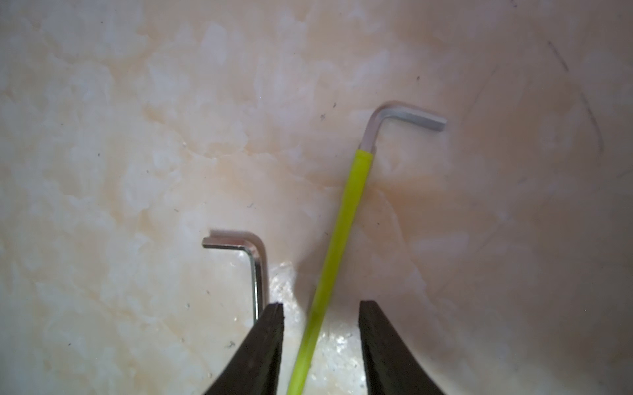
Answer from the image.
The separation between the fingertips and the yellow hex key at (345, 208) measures 4.7 cm.
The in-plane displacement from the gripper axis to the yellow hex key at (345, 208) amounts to 1.2 cm to the right and 3.8 cm up.
